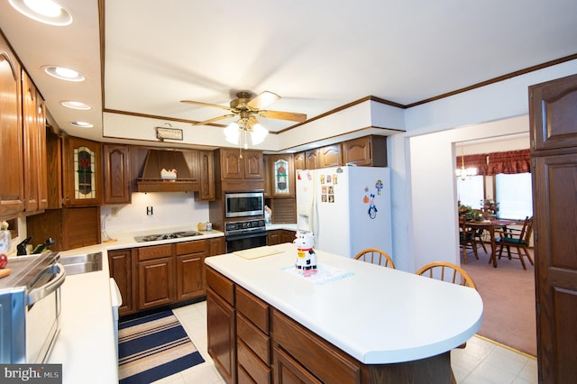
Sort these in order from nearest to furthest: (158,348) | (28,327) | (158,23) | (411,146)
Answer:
1. (28,327)
2. (158,23)
3. (158,348)
4. (411,146)

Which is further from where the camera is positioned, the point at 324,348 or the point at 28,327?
the point at 324,348

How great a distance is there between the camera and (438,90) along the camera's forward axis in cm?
275

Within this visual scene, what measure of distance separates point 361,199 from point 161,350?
2.51 m

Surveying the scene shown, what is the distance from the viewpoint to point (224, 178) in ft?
12.8

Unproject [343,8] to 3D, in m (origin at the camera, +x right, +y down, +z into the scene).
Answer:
(0.29, -0.99, 1.46)

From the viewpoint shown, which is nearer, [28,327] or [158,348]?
[28,327]

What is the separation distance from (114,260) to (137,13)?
264 cm

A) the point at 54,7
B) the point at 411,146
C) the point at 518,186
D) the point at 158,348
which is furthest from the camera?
the point at 518,186

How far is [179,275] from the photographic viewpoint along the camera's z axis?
3.46 metres

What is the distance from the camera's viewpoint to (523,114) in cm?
235

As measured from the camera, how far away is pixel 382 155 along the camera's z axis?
132 inches

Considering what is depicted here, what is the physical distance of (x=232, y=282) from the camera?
72.1 inches

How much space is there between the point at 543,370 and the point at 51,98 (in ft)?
12.5

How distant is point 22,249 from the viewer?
2.10 metres

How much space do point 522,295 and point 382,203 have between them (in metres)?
2.37

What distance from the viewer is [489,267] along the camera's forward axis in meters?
4.94

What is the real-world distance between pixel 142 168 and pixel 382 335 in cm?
353

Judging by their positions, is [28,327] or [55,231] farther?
[55,231]

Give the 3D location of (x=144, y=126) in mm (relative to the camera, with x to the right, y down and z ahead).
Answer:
(-1741, -791, 3277)

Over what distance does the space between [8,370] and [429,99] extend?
356 cm

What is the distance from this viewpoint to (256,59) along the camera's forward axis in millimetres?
1973

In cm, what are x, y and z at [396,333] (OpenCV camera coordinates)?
(40, 53, 102)
